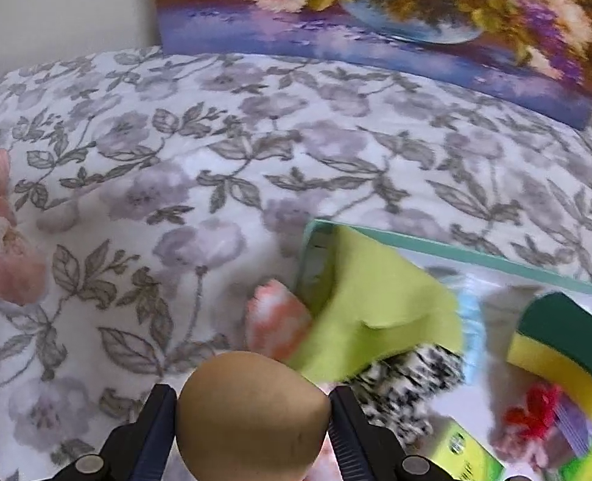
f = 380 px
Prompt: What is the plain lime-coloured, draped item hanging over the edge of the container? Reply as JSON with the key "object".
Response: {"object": "cloth"}

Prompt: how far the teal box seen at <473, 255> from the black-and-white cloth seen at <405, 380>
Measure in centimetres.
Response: 12.5

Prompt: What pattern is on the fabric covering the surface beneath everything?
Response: It has a pattern of greyish-purple flowers with grey leaves and stems on a white background.

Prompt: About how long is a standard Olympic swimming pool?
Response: A standard Olympic swimming pool is 50 metres long.

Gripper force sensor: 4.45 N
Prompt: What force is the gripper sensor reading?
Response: 4.45 N

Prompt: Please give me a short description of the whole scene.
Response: A gripper holds a smooth, rounded tan object above a floral fabric. To the right is a white tray with a teal rim, holding a green cloth, a fuzzy black-and-white item and other colourful things. Part of a painting of flowers is visible at the top.

